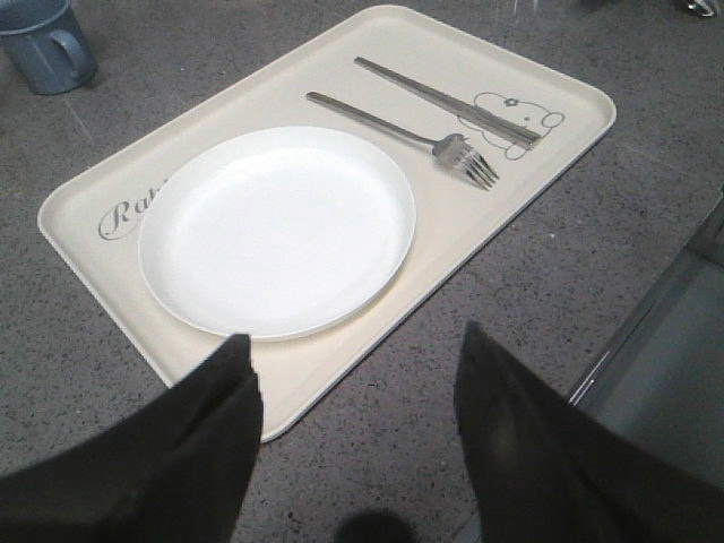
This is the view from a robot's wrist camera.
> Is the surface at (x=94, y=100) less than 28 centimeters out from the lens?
no
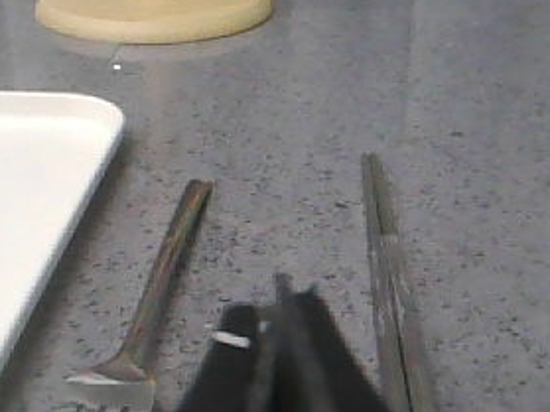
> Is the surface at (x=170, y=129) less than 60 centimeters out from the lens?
yes
